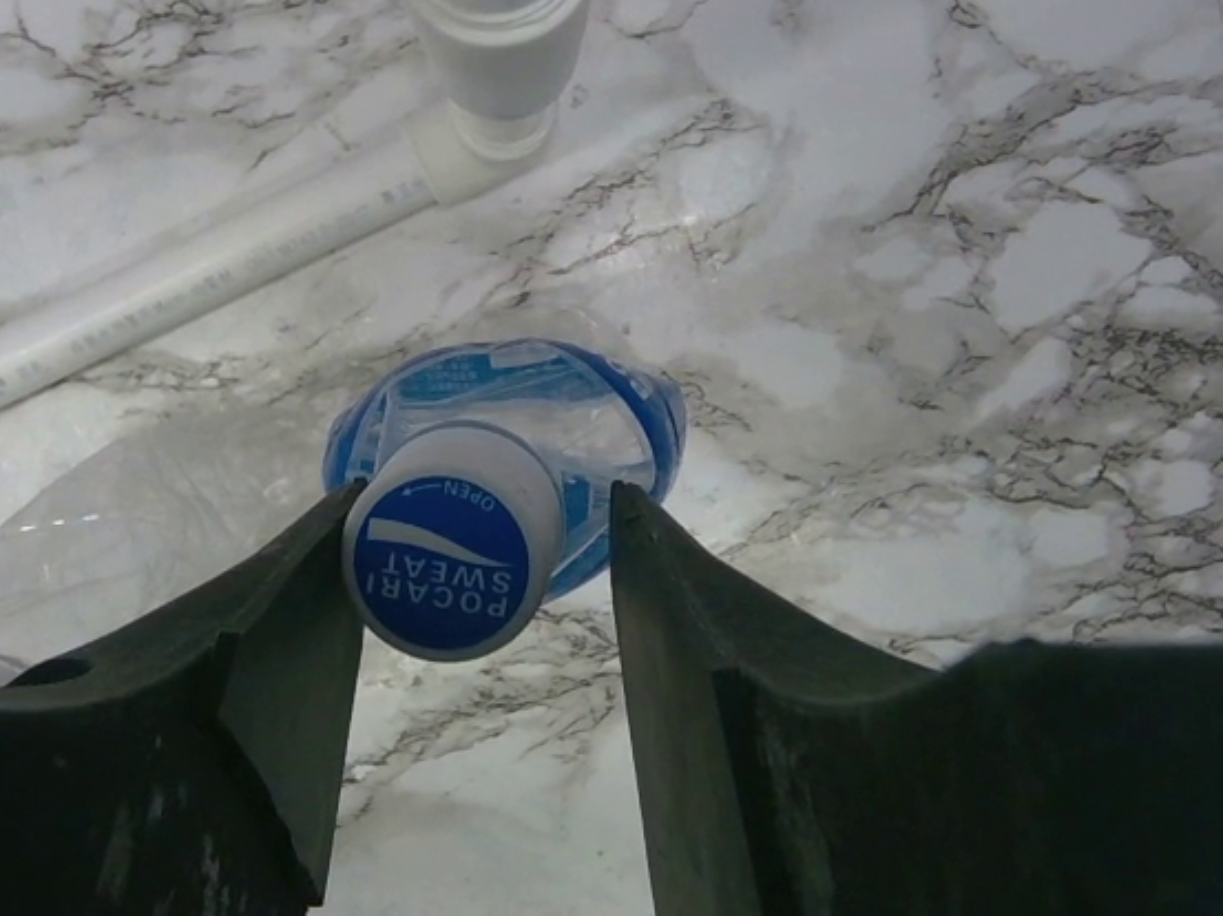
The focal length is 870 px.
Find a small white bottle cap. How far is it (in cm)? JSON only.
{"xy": [454, 538], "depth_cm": 12.3}
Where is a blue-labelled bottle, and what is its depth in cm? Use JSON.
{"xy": [494, 450], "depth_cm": 13.3}
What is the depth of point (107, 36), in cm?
30.8
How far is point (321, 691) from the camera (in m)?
0.112
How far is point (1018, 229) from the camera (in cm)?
31.0
